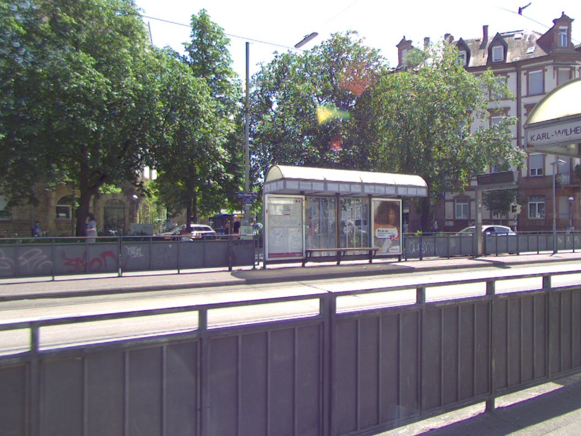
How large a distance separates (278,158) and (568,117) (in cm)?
1905

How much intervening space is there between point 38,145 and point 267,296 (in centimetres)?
1325

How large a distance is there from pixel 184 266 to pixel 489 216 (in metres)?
36.0

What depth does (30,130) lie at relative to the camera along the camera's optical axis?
17127 mm

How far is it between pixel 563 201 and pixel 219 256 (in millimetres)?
37188

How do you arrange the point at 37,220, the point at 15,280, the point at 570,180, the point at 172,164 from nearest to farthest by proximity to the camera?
the point at 15,280 → the point at 172,164 → the point at 37,220 → the point at 570,180

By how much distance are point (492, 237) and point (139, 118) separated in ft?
51.4

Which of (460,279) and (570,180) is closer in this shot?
(460,279)

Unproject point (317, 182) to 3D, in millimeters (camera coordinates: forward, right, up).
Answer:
(12224, 755, 966)

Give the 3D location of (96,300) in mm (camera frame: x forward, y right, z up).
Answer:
(8913, -3838, -1584)

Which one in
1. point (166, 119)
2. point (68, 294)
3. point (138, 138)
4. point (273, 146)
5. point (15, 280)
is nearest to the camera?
point (68, 294)

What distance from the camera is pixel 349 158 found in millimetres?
24062

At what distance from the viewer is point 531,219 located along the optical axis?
38.7 metres

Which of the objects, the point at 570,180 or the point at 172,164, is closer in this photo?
the point at 172,164

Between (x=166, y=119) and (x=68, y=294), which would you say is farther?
(x=166, y=119)

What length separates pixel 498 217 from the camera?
36.9 m

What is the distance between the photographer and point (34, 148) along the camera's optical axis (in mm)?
17714

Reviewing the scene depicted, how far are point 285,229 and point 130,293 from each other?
5091 millimetres

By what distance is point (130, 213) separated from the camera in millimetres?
38982

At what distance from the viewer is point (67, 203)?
40619 mm

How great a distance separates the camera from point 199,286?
10113 millimetres

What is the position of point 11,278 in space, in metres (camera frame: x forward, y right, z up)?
(10.07, -6.20, -1.29)

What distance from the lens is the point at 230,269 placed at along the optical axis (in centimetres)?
1288
